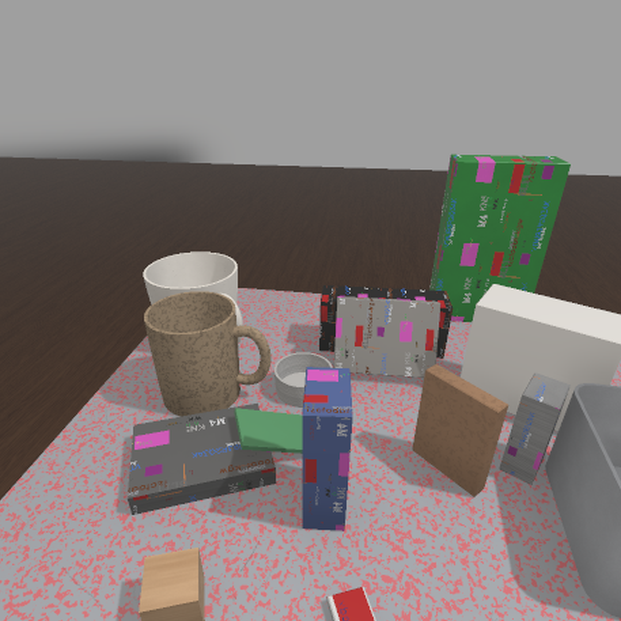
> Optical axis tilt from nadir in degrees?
approx. 61 deg
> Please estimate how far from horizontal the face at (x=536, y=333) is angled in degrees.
approx. 90 deg
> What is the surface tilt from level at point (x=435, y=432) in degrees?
approx. 90 deg
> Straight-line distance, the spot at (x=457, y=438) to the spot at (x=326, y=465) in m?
approx. 0.109 metres
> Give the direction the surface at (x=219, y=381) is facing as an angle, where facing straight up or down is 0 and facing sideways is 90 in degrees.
approx. 88 deg
